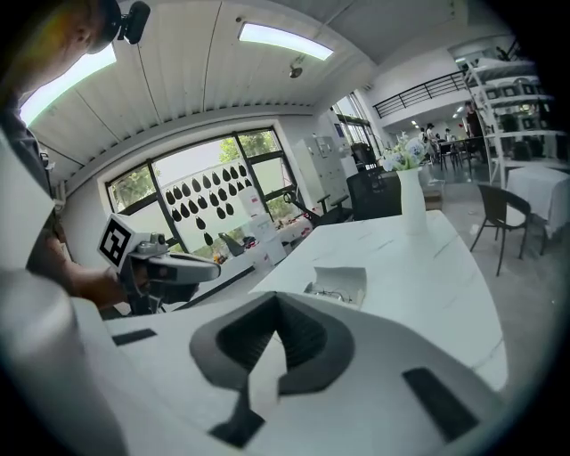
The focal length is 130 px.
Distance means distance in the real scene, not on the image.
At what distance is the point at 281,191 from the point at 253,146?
3.783 feet

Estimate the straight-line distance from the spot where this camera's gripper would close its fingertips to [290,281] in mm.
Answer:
400

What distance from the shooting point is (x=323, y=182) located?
244.4cm

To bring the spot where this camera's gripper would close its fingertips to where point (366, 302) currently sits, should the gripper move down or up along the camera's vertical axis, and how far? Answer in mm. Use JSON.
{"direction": "down", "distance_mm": 129}

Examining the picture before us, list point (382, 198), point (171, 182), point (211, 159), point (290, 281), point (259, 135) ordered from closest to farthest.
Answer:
point (290, 281), point (382, 198), point (171, 182), point (211, 159), point (259, 135)

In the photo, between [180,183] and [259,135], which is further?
[259,135]

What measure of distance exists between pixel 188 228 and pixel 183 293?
2399 millimetres

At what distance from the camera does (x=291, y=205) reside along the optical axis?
10.140 ft

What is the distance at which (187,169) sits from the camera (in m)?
2.048

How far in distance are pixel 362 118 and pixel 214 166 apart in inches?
262.50

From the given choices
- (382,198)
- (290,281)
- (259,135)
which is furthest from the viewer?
(259,135)

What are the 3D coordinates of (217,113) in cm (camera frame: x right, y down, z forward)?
(-106.1, -198.6, 181.1)

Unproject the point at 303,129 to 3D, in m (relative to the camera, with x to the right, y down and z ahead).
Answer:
(0.590, -2.338, 2.779)

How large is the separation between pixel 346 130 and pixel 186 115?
16.332ft

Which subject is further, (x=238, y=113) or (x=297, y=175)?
(x=297, y=175)

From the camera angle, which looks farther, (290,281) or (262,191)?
(262,191)

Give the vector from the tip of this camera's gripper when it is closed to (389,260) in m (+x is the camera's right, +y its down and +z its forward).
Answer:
(0.353, 0.051, 0.237)

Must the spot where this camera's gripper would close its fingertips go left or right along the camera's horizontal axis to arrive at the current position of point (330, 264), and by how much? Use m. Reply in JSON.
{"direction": "right", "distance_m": 0.202}

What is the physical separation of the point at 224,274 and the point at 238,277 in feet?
0.783

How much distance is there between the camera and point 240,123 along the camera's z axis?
2.116m

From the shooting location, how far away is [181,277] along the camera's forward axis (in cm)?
16.0

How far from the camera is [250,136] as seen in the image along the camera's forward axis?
255.4cm

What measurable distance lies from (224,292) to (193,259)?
218.4cm

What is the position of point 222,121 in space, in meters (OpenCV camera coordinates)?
(-1.013, -1.902, 1.947)

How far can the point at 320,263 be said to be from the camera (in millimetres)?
511

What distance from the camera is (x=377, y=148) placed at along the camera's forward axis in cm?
483.3

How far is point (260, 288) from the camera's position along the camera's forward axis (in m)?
0.509
